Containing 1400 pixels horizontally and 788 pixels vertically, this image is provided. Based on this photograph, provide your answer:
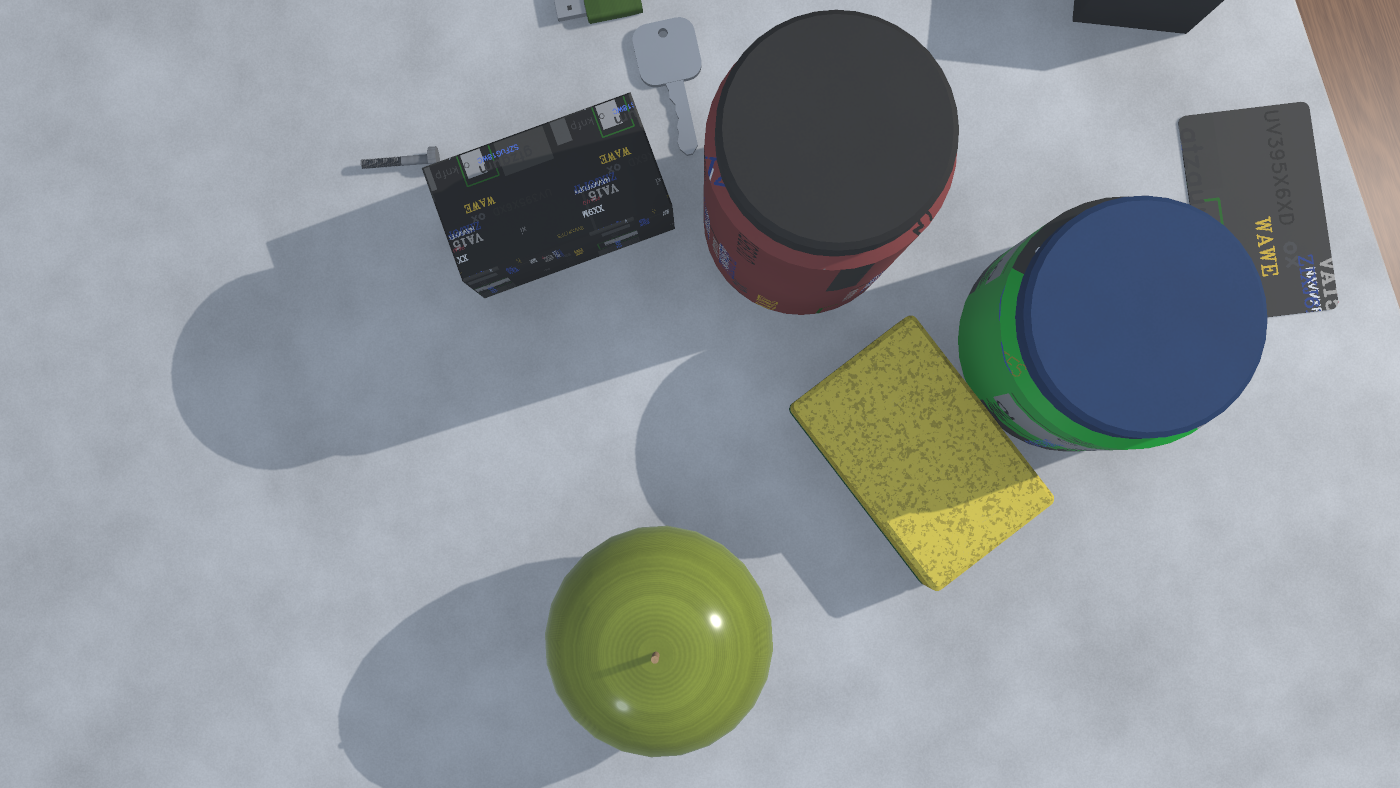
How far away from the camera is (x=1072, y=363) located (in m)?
0.422

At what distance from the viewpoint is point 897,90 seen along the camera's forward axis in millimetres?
379

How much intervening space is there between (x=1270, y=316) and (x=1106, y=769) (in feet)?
0.636

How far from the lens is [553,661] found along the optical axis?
45.8 cm

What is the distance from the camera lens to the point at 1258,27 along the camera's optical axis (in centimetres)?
52.8

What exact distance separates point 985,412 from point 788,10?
0.603 ft

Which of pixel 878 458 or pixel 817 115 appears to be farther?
pixel 878 458

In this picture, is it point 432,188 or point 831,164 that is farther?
point 432,188

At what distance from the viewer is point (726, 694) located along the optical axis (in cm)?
44.6

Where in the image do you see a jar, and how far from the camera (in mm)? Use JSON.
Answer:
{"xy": [1114, 327], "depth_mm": 423}

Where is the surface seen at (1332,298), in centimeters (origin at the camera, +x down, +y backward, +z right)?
(-3.9, -52.1, 25.6)

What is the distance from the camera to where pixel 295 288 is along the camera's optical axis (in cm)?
52.3

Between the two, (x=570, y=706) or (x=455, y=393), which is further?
(x=455, y=393)

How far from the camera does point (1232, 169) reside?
0.524 m

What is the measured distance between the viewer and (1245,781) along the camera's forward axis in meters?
0.512

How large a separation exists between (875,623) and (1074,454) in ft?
0.346

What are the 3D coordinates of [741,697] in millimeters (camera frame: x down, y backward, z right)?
(107, -451, 15)

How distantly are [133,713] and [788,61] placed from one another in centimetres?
36.4
